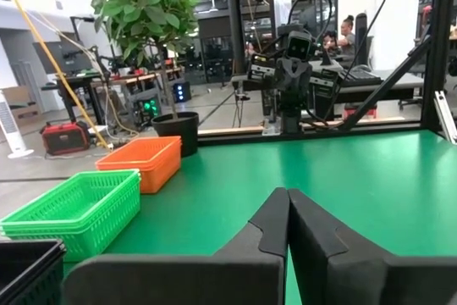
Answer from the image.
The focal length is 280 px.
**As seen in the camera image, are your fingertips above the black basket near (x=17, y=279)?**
yes

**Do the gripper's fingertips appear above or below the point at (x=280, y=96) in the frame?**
below

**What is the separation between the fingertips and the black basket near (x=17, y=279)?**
0.284 metres

